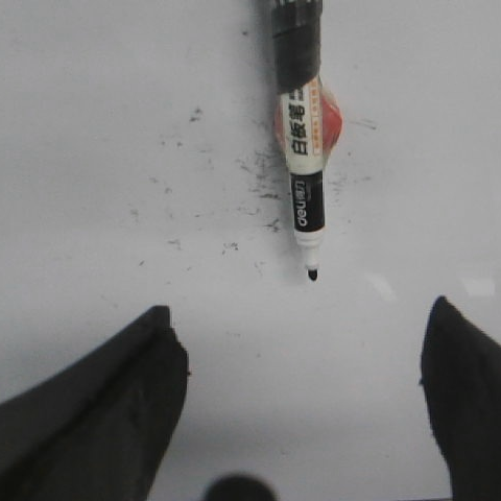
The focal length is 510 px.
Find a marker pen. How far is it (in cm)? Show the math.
Pixel: (309, 122)
Endpoints: (279, 140), (336, 138)
Size in pixels = √((336 - 279)² + (140 - 138)²) = 57 px
True size ≈ 2.5 cm
Depth = focal length × true size / size in pixels = 510 × 2.5 / 57 = 22.4 cm
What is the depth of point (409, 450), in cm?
34.0
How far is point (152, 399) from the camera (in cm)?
9.7
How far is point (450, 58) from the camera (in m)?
0.224
